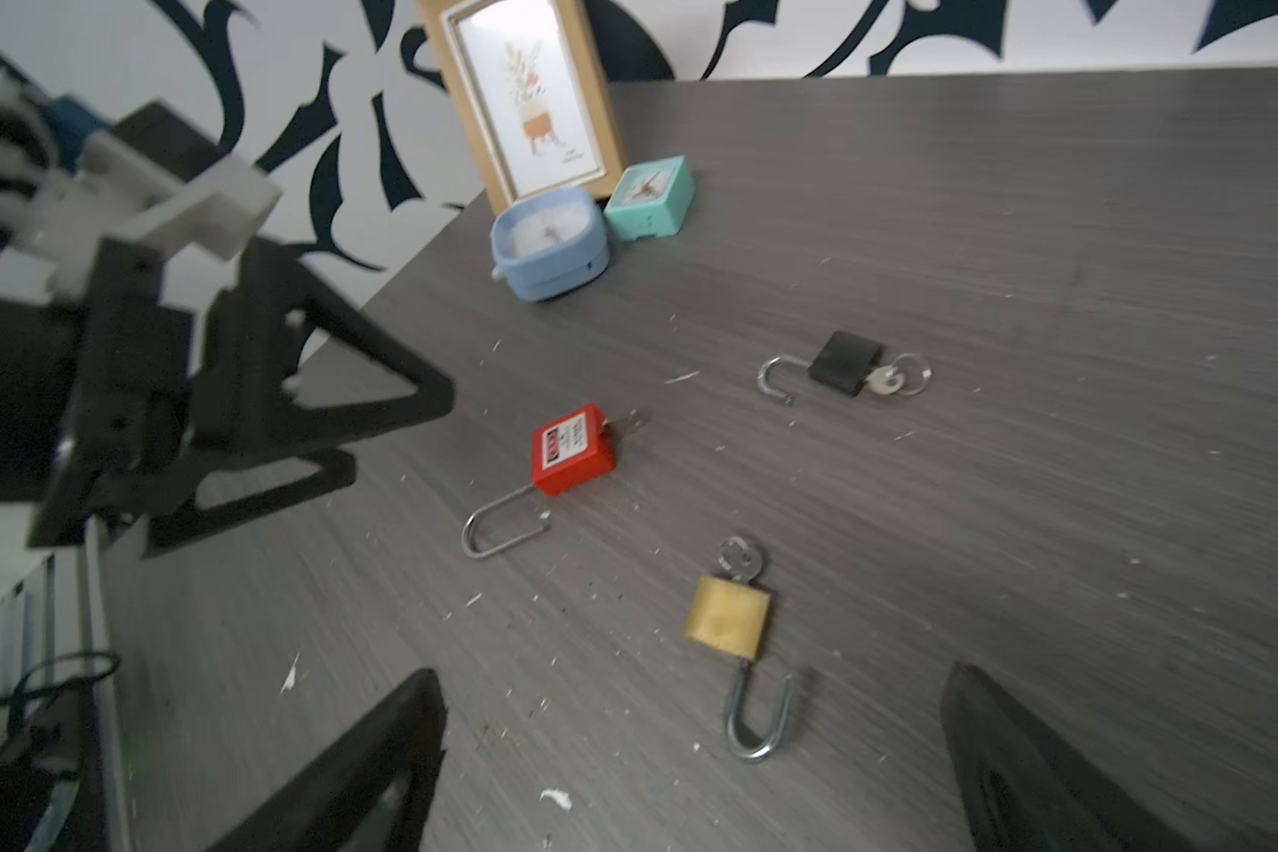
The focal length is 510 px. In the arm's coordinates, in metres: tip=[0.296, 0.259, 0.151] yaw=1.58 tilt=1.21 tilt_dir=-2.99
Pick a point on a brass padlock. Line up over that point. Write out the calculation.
Brass padlock: pixel (728, 618)
Where the gripper would land: (826, 784)
Offset right in the picture ≈ -0.031 m
Offset up in the picture ≈ 0.058 m
Picture right, in the arm's axes = (cos(yaw), sin(yaw)) = (cos(1.58), sin(1.58)) = (-0.009, 1.000)
Picture up, in the arm's axes = (-sin(yaw), cos(yaw)) = (-1.000, -0.009)
Move = offset right × picture right + offset up × picture up = -0.031 × (-0.009, 1.000) + 0.058 × (-1.000, -0.009) = (-0.058, -0.032) m
Goal = tip + move = (0.296, 0.259) + (-0.058, -0.032) = (0.238, 0.227) m
Length of the move = √((-0.058)² + (-0.032)²) = 0.066 m
Lined up before moving (within 0.02 m)? 0.066 ≥ 0.02, so no
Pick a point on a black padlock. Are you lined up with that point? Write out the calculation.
Black padlock: pixel (846, 363)
Where the gripper would land: (826, 784)
Offset right in the picture ≈ 0.046 m
Offset up in the picture ≈ 0.177 m
Picture right, in the arm's axes = (cos(yaw), sin(yaw)) = (cos(1.58), sin(1.58)) = (-0.009, 1.000)
Picture up, in the arm's axes = (-sin(yaw), cos(yaw)) = (-1.000, -0.009)
Move = offset right × picture right + offset up × picture up = 0.046 × (-0.009, 1.000) + 0.177 × (-1.000, -0.009) = (-0.177, 0.044) m
Goal = tip + move = (0.296, 0.259) + (-0.177, 0.044) = (0.119, 0.303) m
Length of the move = √((-0.177)² + 0.044²) = 0.182 m
Lined up (within 0.02 m)? 0.182 ≥ 0.02, so no
